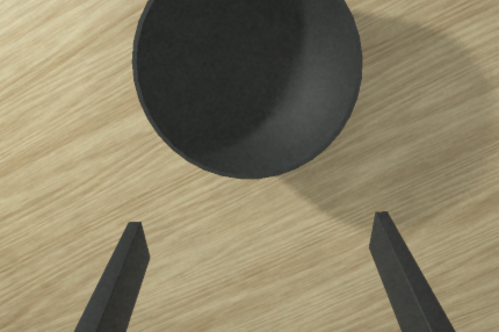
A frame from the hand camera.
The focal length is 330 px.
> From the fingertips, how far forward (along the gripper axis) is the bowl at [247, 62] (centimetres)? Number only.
14.4
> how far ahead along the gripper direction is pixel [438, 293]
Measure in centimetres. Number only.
7.7
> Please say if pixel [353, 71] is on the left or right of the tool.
right
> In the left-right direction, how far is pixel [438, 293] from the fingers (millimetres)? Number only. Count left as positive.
-152
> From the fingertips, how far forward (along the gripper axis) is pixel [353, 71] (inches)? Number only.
3.9
